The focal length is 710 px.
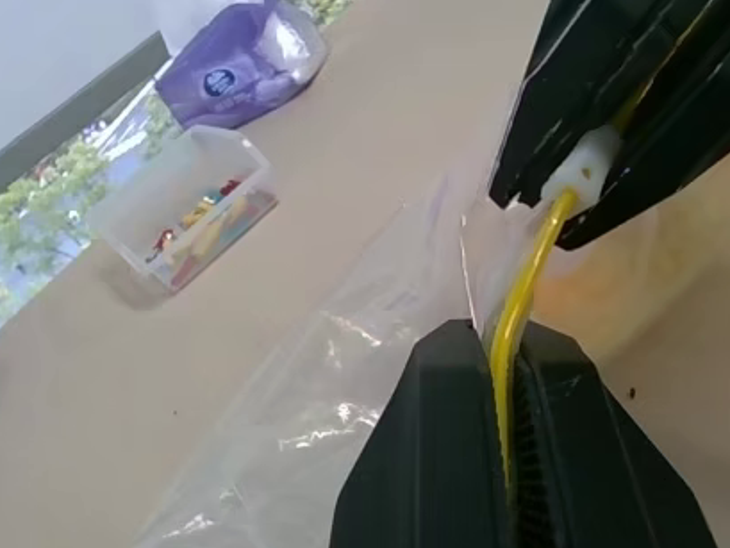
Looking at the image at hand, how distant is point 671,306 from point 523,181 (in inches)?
4.41

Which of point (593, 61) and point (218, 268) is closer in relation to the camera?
point (593, 61)

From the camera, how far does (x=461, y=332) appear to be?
83 millimetres

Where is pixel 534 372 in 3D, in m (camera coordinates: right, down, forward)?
(0.018, 0.011, 0.076)

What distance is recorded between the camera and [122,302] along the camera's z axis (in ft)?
1.410

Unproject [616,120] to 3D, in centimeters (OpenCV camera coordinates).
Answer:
(3.2, -1.9, 8.7)

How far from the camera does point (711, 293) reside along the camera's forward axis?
7.07 inches

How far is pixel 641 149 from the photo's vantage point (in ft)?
0.283

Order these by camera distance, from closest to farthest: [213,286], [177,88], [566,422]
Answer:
[566,422], [213,286], [177,88]

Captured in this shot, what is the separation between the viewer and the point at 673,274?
0.616ft

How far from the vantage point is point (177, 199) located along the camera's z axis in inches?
18.98

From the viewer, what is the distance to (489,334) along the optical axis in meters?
0.084

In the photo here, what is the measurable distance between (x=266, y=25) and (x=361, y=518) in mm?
508

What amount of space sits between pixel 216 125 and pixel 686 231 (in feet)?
1.356

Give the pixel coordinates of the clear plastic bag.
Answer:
[304,415]

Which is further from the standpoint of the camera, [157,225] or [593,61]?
[157,225]

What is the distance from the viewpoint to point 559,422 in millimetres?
69
